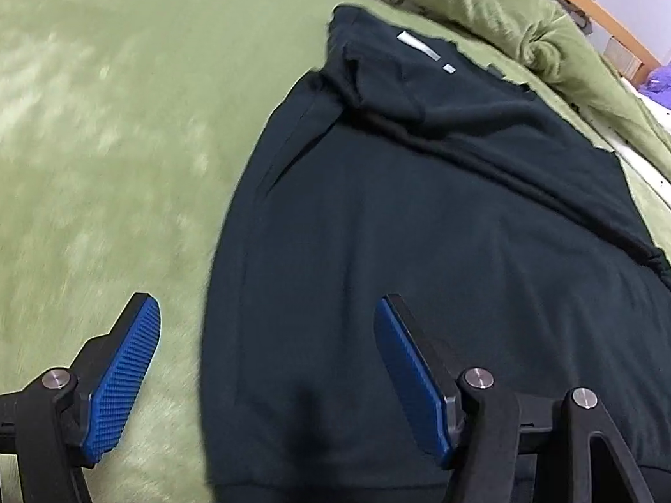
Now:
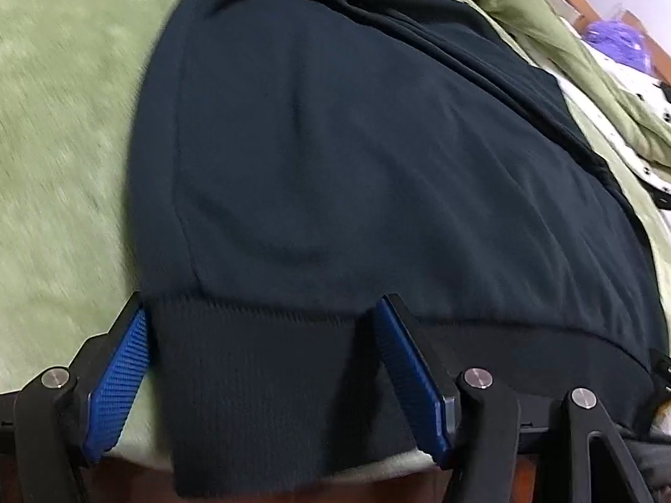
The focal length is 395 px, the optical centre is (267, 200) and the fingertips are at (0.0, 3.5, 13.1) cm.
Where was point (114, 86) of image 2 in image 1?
[184, 291]
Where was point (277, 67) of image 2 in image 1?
[334, 247]
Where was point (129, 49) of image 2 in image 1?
[196, 244]
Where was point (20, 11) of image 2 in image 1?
[92, 192]
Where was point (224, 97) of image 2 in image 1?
[283, 297]
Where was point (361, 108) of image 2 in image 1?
[411, 271]
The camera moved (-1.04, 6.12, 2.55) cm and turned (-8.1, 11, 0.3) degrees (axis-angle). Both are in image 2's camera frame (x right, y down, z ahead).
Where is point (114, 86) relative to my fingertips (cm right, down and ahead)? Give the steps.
Match in image 1: (184, 291)
Lens distortion: too large to triangulate
Depth by eye ≈ 14.2 cm
Right of the camera ≈ -6.0 cm
Down from the camera ≈ -4.5 cm
From the fingertips = (right, down, depth) - fingertips = (-6.0, -4.5, 14.2) - (0.0, 3.5, 13.1) = (-6.0, -8.0, 1.1) cm
Would closing now pinch that exact spot? no
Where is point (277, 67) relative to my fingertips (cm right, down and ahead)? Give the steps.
Match in image 1: (334, 247)
Lens distortion: small
Without the rotation = (334, 247) rotated by (8.1, -11, -0.3) degrees = (257, 190)
Shift in y = 190 - 67 = 123 px
Pixels from centre = 190 - 200 = -10 px
Depth = (focal length × move down - pixels from centre × move ahead) / shift = (395 × 6.12 - (-10) × 2.55) / 123 = (2417.4 - (-25.5)) / 123 = 2442.9 / 123 = 19.9 cm
Right of the camera ≈ 0.5 cm
Down from the camera ≈ -7.0 cm
From the fingertips = (right, down, depth) - fingertips = (0.5, -7.0, 19.9) - (0.0, 3.5, 13.1) = (0.5, -10.5, 6.8) cm
Would closing now pinch that exact spot? no
